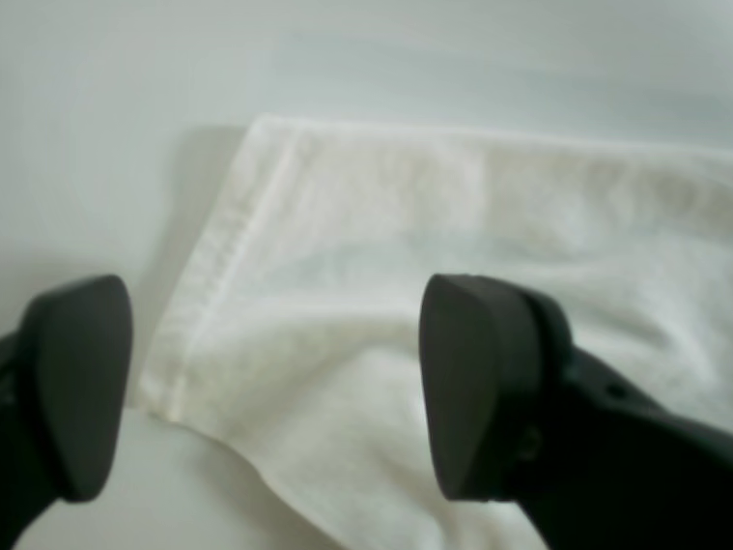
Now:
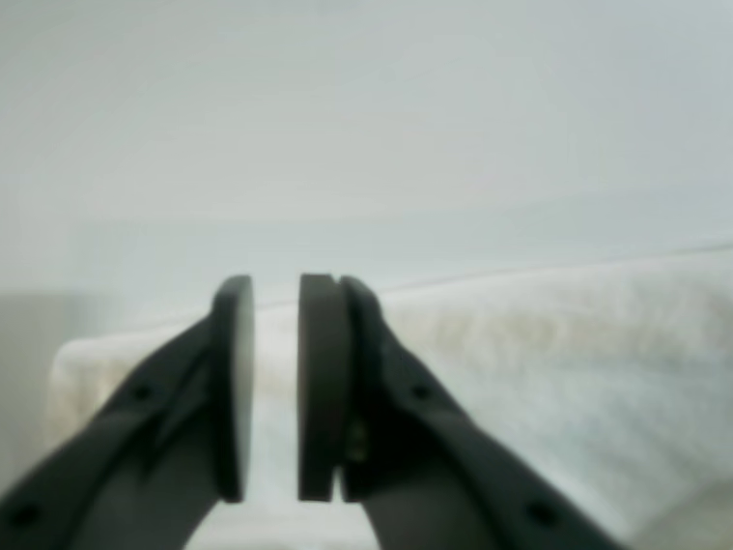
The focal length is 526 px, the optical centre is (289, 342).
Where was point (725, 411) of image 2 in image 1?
out of view
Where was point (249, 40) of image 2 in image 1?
out of view
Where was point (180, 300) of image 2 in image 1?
[371, 110]
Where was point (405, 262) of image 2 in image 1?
[576, 115]
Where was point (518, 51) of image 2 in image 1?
out of view
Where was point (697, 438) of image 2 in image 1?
out of view
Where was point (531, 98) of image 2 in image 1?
[720, 2]
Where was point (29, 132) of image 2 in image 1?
out of view
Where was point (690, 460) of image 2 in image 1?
out of view
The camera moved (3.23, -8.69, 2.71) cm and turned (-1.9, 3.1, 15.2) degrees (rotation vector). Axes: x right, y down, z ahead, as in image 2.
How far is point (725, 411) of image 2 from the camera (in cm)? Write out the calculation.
In image 1: out of view, so can't triangulate
Depth by eye ≈ 15.6 cm
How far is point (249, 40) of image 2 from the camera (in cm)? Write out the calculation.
In image 1: out of view, so can't triangulate
Depth by eye ≈ 16.7 cm
